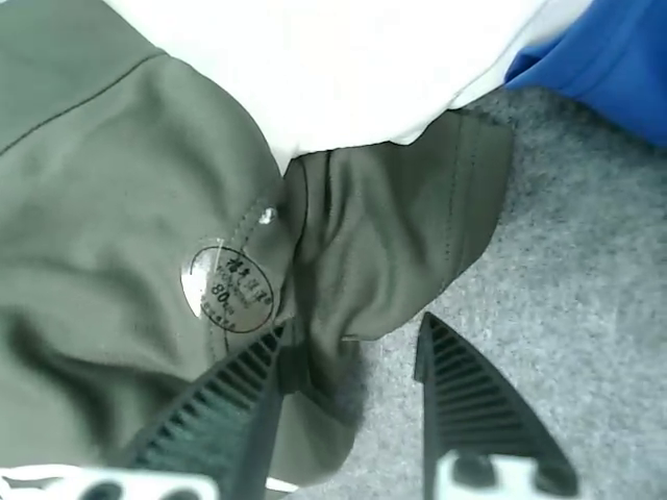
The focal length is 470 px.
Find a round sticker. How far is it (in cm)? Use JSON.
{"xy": [235, 292], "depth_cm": 14.4}
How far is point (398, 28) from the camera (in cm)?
15.4
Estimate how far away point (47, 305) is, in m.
0.14
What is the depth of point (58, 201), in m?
0.14
